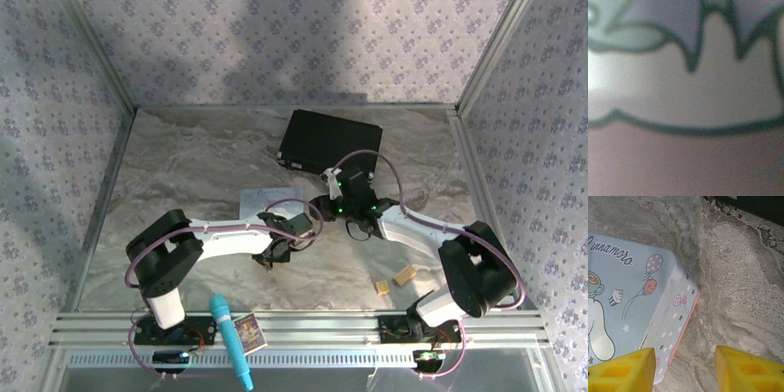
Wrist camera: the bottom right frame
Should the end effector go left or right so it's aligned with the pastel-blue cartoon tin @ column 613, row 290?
left
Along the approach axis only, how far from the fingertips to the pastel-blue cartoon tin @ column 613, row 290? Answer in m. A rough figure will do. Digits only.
0.05
